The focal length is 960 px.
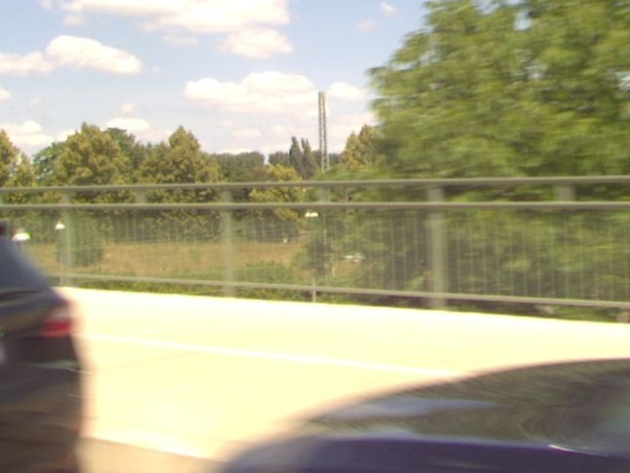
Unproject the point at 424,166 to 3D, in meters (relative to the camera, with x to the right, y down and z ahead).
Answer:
(1.12, -0.68, 9.61)

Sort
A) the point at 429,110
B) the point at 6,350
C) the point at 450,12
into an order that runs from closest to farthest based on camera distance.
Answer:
1. the point at 6,350
2. the point at 429,110
3. the point at 450,12

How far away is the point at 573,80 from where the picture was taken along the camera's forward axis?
35.4 feet

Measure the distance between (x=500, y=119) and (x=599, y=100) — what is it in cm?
154

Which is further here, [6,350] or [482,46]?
[482,46]

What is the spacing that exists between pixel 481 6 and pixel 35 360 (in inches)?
438

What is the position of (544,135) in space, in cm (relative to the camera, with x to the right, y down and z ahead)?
(236, -100, 968)

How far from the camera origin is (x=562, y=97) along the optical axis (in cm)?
1090

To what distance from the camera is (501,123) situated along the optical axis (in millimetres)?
9948

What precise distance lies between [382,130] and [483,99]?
114 centimetres

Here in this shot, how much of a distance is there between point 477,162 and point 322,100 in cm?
6887

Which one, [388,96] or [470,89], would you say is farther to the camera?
[470,89]

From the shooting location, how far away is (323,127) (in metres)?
77.5

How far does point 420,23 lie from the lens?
14834 millimetres

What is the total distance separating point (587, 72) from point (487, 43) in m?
1.98

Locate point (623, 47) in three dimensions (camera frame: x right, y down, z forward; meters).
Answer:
(3.17, -1.86, 9.61)

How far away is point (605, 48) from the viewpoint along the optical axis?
9674mm

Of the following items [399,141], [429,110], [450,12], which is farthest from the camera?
[450,12]

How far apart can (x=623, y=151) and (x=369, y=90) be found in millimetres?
2842

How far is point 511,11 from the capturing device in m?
13.2

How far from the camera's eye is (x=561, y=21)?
37.2 feet

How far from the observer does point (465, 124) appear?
33.5 ft
